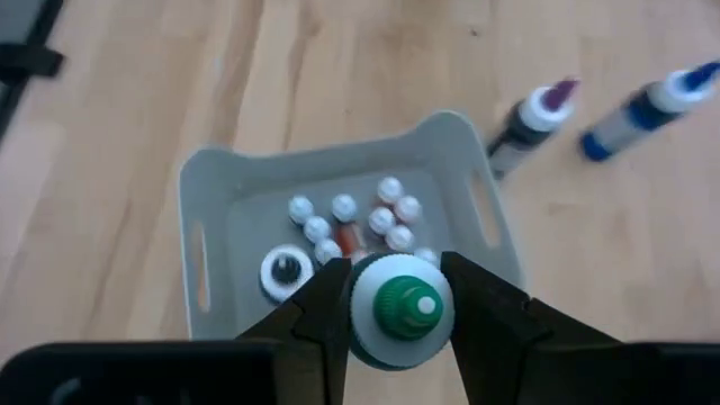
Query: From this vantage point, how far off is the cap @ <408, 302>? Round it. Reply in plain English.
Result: Looks like 8 cm.
